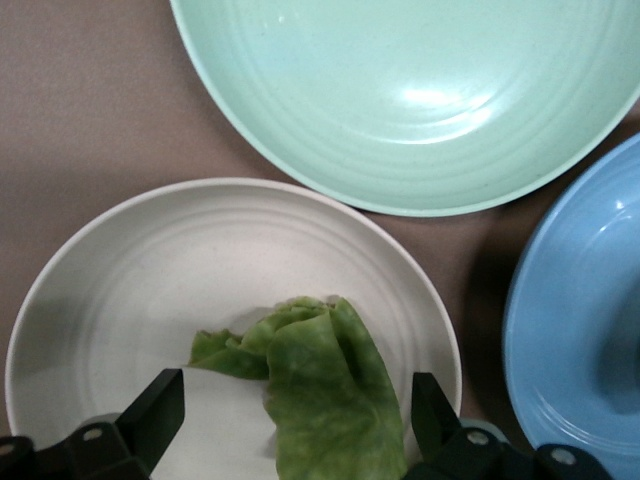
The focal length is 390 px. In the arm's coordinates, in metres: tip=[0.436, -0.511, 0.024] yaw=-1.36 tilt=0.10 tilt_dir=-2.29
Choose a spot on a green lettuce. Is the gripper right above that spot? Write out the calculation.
Green lettuce: at (332, 407)
Spot straight below the gripper: (298, 382)
Gap right in the picture ≈ 0.015 m
Gap up in the picture ≈ -0.013 m
Picture right, in the arm's axes = (cos(yaw), sin(yaw)) = (cos(-1.36), sin(-1.36)) = (0.209, -0.978)
Picture up, in the arm's axes = (-sin(yaw), cos(yaw)) = (0.978, 0.209)
Move = gap right * picture right + gap up * picture up = 0.015 * (0.209, -0.978) + (-0.013) * (0.978, 0.209) = (-0.010, -0.017) m
New position = tip + move = (0.436, -0.511) + (-0.010, -0.017) = (0.426, -0.528) m
Length of the move = sqrt((-0.010)^2 + (-0.017)^2) = 0.01972 m
Lined up (within 0.02 m)? 0.01972 < 0.02, so yes
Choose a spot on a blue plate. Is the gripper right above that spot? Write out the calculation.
Blue plate: at (572, 322)
Spot straight below the gripper: (298, 382)
Gap right in the picture ≈ 0.138 m
Gap up in the picture ≈ 0.014 m
Picture right, in the arm's axes = (cos(yaw), sin(yaw)) = (cos(-1.36), sin(-1.36)) = (0.209, -0.978)
Picture up, in the arm's axes = (-sin(yaw), cos(yaw)) = (0.978, 0.209)
Move = gap right * picture right + gap up * picture up = 0.138 * (0.209, -0.978) + 0.014 * (0.978, 0.209) = (0.043, -0.132) m
New position = tip + move = (0.436, -0.511) + (0.043, -0.132) = (0.479, -0.643) m
Length of the move = sqrt(0.043^2 + (-0.132)^2) = 0.139 m
Lined up (within 0.02 m)? 0.139 >= 0.02, so no
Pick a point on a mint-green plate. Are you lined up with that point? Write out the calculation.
Mint-green plate: at (403, 107)
Spot straight below the gripper: (298, 382)
Gap right in the picture ≈ 0.050 m
Gap up in the picture ≈ 0.118 m
Picture right, in the arm's axes = (cos(yaw), sin(yaw)) = (cos(-1.36), sin(-1.36)) = (0.209, -0.978)
Picture up, in the arm's axes = (-sin(yaw), cos(yaw)) = (0.978, 0.209)
Move = gap right * picture right + gap up * picture up = 0.050 * (0.209, -0.978) + 0.118 * (0.978, 0.209) = (0.126, -0.024) m
New position = tip + move = (0.436, -0.511) + (0.126, -0.024) = (0.562, -0.535) m
Length of the move = sqrt(0.126^2 + (-0.024)^2) = 0.128 m
Lined up (within 0.02 m)? 0.128 >= 0.02, so no
